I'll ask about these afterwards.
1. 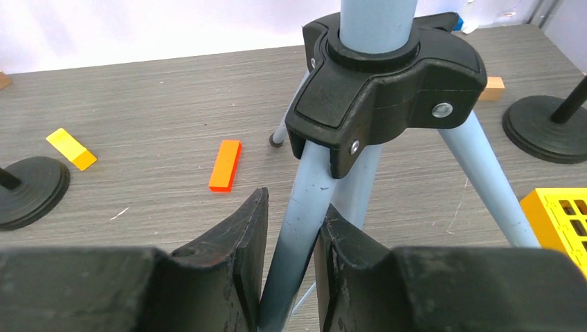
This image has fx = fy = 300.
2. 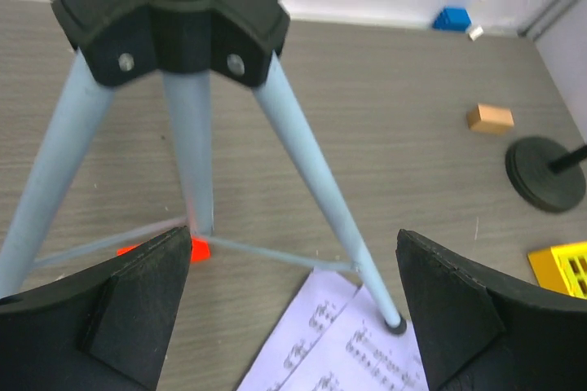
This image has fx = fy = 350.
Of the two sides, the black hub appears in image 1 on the left.
